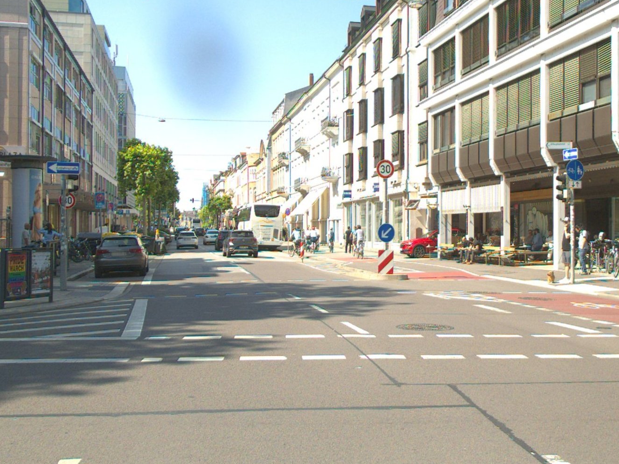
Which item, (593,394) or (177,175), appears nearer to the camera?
(593,394)

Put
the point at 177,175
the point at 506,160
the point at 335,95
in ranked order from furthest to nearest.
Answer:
1. the point at 335,95
2. the point at 177,175
3. the point at 506,160

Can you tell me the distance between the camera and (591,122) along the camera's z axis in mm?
24332

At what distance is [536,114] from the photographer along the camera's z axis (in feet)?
93.4

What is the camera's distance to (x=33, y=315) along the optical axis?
565 inches

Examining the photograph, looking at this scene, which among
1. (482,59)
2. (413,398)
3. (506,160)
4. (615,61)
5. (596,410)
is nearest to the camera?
(596,410)

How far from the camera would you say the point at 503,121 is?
3140 cm

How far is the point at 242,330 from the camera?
11174mm

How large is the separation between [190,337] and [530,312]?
6.66 m

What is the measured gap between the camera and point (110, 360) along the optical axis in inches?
338

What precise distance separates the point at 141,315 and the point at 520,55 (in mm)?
20327

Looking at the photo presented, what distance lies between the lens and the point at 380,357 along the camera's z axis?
8.70 meters

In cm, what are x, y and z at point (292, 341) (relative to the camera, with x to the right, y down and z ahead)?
(-22, 136, 991)

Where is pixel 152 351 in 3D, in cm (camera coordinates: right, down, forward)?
(-190, 138, 927)

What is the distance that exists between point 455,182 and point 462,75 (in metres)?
5.45

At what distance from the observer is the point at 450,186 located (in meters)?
38.5

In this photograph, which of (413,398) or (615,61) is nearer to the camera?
(413,398)

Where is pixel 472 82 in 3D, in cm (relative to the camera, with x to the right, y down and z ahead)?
(732, -640, 3348)

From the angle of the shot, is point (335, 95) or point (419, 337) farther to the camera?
point (335, 95)

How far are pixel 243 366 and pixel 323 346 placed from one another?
66.8 inches

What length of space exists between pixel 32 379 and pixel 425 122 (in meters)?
36.2

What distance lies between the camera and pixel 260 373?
7.69 metres

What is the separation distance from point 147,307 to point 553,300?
8.73 m
